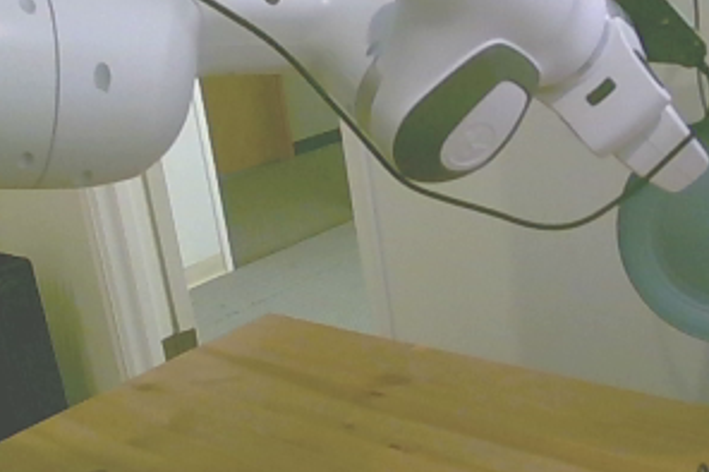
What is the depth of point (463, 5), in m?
0.548
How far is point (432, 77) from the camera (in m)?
0.572
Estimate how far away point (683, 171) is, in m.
0.659
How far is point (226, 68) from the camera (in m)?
0.610
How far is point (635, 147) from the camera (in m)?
0.638
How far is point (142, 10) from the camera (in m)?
0.471
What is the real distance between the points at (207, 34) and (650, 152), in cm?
30.4
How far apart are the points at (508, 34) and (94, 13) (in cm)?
24.7
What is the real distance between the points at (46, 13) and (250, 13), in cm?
18.2
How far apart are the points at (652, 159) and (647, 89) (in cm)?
5.4
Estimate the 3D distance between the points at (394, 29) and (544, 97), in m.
0.130
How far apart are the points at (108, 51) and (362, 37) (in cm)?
21.1
